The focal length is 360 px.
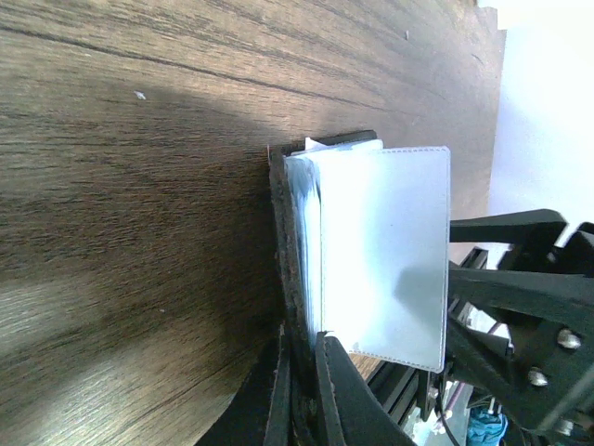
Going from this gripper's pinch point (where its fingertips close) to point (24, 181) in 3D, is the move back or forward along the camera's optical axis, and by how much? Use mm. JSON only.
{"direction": "back", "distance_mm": 22}

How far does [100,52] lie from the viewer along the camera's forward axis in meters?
0.082

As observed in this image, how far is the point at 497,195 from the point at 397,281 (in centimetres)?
60.0

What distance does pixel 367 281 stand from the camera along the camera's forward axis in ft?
0.493

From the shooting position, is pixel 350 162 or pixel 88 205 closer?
pixel 88 205

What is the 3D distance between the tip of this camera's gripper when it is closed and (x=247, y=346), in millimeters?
49

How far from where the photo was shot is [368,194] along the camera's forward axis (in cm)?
14.6

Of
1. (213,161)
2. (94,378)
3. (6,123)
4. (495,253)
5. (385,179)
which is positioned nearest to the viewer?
(6,123)

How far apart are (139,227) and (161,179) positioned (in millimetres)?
14

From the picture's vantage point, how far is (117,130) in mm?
87

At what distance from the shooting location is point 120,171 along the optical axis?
8.9 centimetres

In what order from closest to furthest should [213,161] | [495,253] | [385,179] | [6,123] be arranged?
[6,123]
[213,161]
[385,179]
[495,253]

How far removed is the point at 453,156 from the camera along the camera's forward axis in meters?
0.373

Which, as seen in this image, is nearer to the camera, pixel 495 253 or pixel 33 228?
pixel 33 228

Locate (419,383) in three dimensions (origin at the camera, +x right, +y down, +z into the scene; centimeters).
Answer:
(11.8, 15.5, 35.7)

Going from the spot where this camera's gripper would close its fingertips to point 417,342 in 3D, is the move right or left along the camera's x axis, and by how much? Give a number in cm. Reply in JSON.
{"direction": "right", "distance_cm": 4.6}

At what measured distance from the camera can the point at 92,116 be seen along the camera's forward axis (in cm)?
8.2

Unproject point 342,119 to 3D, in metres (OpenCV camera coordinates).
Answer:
(0.020, -0.052, 0.176)

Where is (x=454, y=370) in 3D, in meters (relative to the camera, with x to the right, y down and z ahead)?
(0.170, 0.159, 0.399)

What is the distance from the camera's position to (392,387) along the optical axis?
0.981 feet

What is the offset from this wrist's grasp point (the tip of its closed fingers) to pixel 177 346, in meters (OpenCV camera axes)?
(-0.038, 0.002, 0.015)

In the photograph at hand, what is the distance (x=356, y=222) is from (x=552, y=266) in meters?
0.113

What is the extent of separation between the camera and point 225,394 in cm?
13.0

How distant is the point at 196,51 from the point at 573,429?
19.9 centimetres
